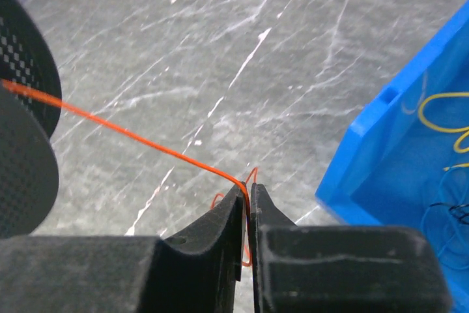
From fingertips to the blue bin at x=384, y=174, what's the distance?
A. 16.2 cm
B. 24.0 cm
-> A
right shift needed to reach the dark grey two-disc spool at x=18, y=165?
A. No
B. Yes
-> A
